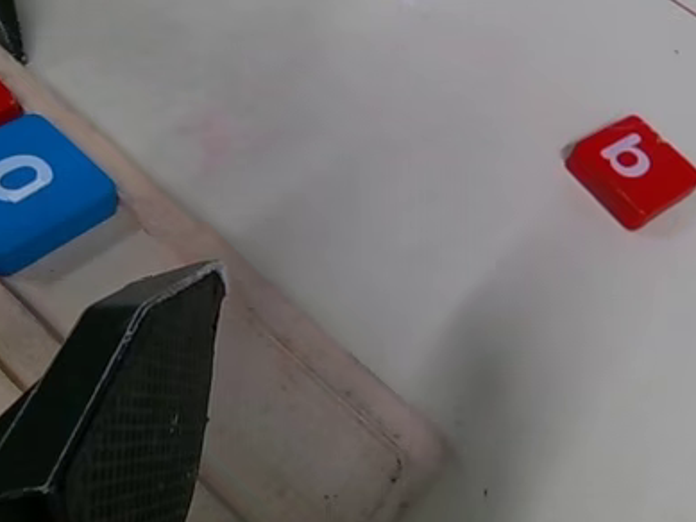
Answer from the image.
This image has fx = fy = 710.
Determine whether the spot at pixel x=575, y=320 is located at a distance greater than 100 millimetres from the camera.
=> Yes
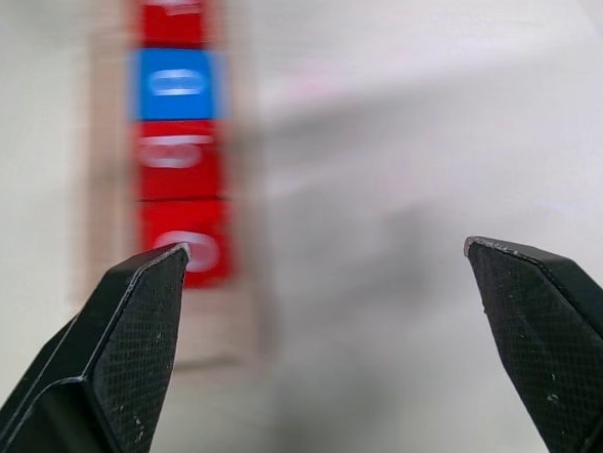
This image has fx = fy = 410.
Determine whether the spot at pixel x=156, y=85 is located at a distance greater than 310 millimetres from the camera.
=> No
